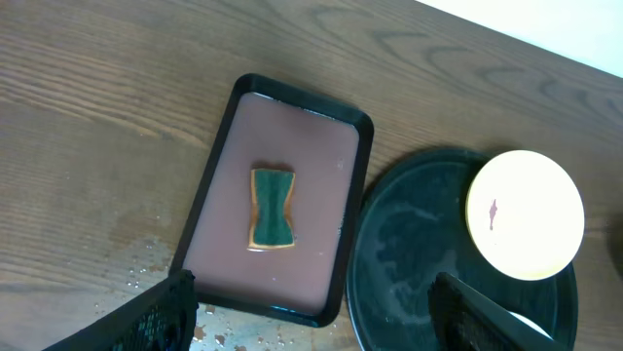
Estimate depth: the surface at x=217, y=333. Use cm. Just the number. 35
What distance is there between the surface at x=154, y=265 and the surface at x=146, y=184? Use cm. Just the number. 9
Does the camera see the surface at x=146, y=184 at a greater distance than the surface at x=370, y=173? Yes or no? No.
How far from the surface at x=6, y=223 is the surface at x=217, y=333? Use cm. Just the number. 25
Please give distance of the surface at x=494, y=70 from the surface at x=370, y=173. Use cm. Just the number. 33
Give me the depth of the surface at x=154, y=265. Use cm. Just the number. 35
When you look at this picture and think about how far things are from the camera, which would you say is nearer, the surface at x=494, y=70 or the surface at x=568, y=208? surface at x=568, y=208
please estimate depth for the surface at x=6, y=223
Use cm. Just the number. 33
